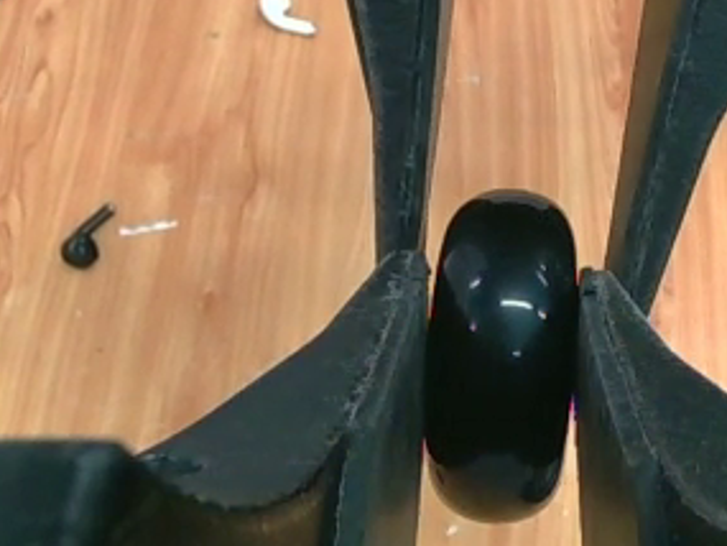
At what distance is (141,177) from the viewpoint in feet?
1.607

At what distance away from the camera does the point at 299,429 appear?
86 mm

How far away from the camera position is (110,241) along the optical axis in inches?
18.86

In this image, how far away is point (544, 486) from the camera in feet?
0.449

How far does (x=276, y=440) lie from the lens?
8.3 cm

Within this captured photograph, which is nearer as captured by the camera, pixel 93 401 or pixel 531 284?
pixel 531 284

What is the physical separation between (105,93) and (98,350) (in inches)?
5.17

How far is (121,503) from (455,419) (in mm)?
95

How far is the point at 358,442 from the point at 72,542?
46 mm

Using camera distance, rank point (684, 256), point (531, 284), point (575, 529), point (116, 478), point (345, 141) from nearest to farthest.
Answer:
1. point (116, 478)
2. point (531, 284)
3. point (575, 529)
4. point (684, 256)
5. point (345, 141)

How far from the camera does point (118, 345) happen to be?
18.16 inches

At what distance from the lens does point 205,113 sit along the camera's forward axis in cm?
49.8

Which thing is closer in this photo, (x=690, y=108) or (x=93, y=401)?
(x=690, y=108)

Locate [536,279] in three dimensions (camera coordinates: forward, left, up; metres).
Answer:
(0.134, -0.024, -0.001)

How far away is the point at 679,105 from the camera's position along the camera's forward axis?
0.442 ft

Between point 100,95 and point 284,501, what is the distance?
47.2 centimetres

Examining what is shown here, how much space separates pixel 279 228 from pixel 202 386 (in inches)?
3.09

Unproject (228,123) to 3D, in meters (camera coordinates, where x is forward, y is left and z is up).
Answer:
(0.496, 0.065, 0.074)

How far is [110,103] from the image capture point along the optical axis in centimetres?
50.5

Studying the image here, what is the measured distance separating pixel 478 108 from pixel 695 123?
35.5 cm

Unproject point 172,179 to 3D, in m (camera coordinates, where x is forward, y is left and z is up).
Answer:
(0.488, 0.090, 0.045)

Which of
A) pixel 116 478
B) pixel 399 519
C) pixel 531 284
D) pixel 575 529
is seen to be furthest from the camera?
pixel 575 529
